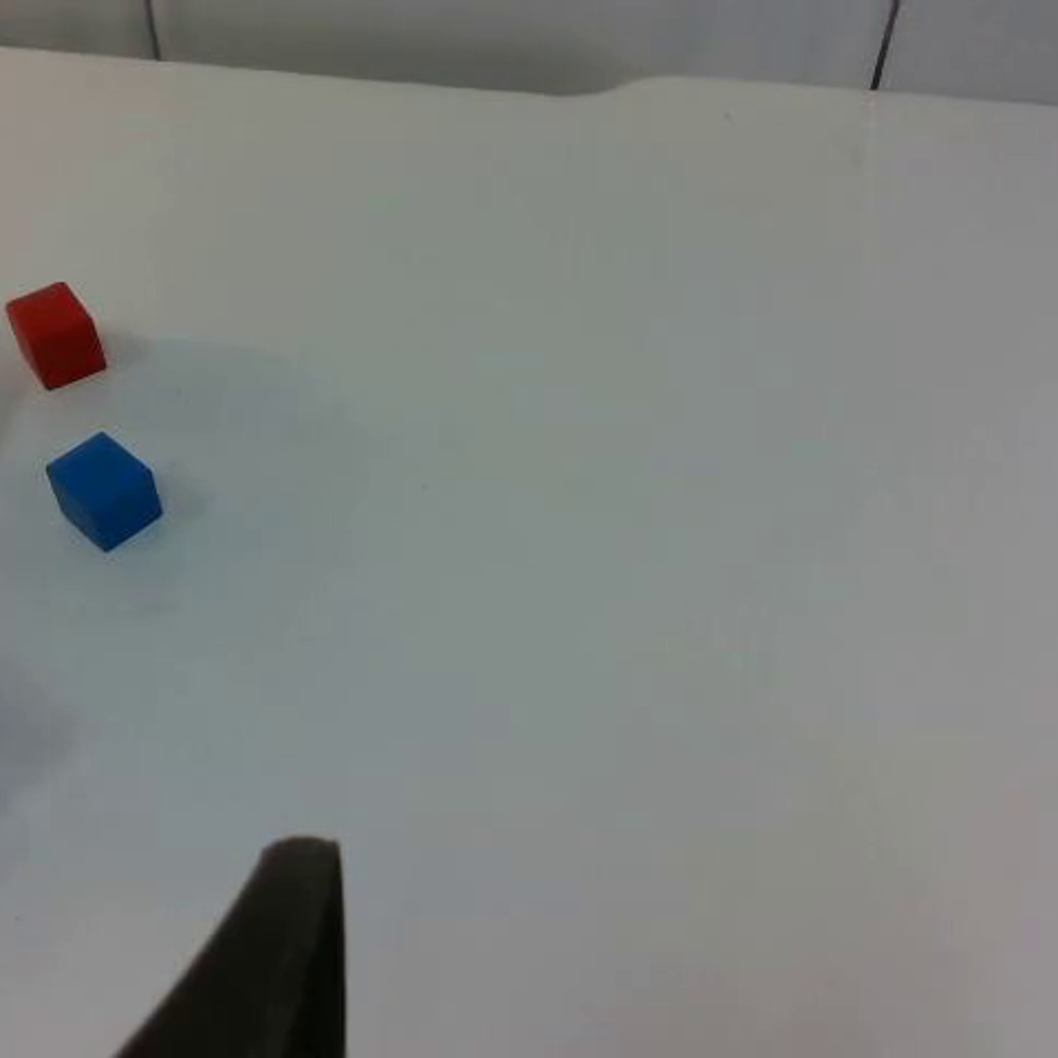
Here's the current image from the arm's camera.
Looking at the picture, what's the actual width of the small red block, in mm?
roughly 32 millimeters

